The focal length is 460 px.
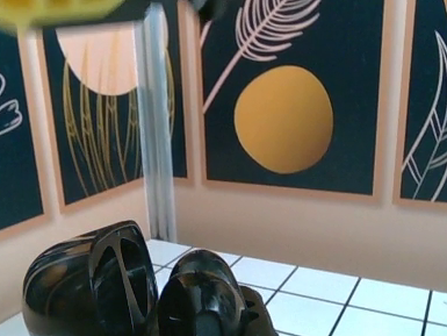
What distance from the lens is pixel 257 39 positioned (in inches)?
30.97

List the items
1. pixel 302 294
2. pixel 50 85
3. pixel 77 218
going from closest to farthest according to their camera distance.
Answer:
pixel 302 294 < pixel 50 85 < pixel 77 218

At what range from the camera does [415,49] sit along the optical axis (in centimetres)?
67.9

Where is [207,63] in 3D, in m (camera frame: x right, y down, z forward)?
(-0.029, -0.185, 0.838)

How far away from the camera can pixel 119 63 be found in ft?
2.708

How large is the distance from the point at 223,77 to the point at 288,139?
0.160 metres

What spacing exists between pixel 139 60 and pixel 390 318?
0.611m

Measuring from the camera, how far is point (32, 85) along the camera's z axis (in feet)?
2.172

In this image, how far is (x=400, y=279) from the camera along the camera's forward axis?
0.746 m

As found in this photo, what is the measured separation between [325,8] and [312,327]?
472 mm

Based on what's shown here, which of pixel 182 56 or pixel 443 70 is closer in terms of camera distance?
pixel 443 70

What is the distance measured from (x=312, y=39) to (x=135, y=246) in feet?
2.329

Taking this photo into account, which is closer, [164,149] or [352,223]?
[352,223]

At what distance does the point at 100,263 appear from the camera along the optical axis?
7.3cm

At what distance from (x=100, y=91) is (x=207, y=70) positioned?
192mm

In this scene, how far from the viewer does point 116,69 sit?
2.690 feet

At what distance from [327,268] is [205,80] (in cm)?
40.0

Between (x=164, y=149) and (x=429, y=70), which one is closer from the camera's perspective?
(x=429, y=70)

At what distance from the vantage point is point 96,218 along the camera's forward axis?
0.794 meters

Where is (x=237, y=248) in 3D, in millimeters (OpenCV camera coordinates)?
(27, 155, 881)

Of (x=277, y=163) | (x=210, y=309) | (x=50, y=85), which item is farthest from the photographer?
(x=277, y=163)

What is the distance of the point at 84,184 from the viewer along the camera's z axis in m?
0.762

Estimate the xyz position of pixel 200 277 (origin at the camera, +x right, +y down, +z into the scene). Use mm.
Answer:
(-4, 17, 69)
